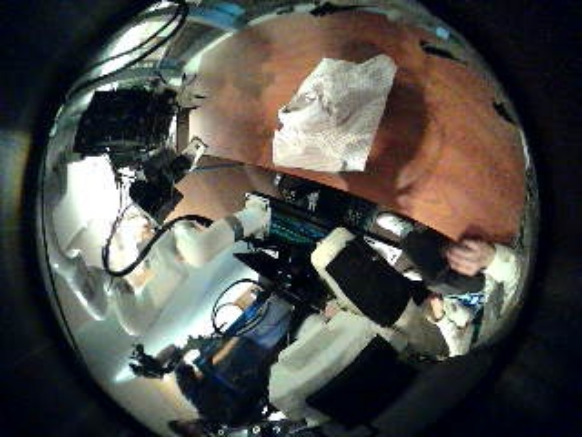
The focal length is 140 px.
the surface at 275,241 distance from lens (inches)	23
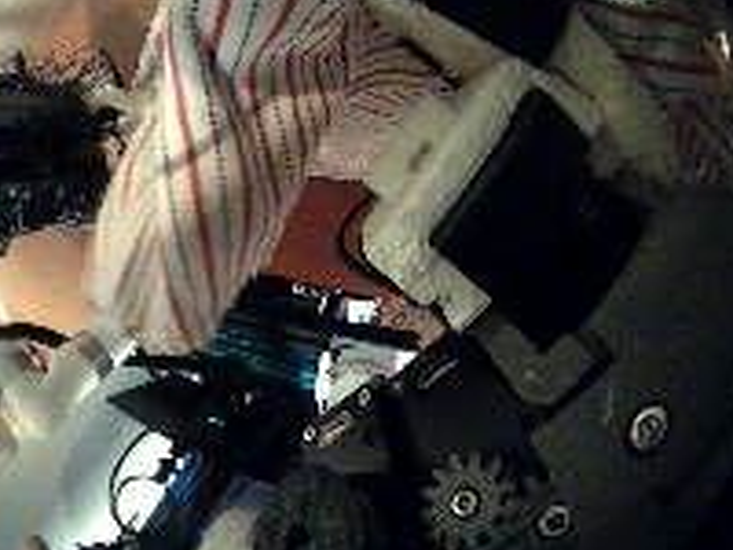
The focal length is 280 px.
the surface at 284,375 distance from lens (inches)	18
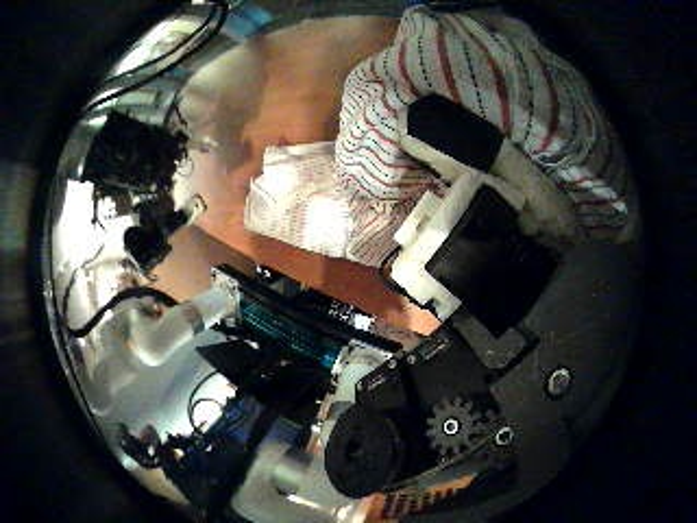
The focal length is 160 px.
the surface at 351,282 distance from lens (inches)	10
